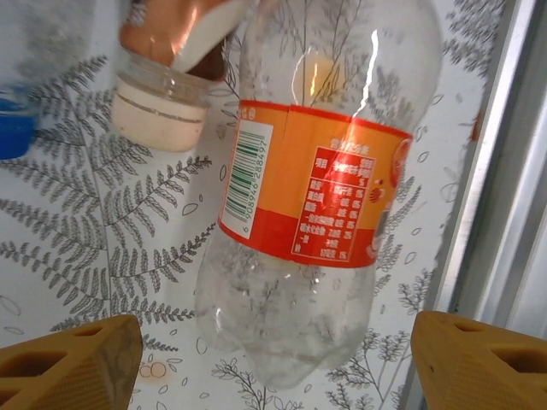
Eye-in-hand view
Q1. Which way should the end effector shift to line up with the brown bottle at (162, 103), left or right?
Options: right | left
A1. left

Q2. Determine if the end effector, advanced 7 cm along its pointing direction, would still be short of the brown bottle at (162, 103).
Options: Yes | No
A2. No

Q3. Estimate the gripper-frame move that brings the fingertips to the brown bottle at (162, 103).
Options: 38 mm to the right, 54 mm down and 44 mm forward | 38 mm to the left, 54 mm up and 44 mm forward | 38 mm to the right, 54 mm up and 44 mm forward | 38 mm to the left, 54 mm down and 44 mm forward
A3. 38 mm to the left, 54 mm up and 44 mm forward

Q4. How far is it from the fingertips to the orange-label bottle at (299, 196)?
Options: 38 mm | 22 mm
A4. 38 mm

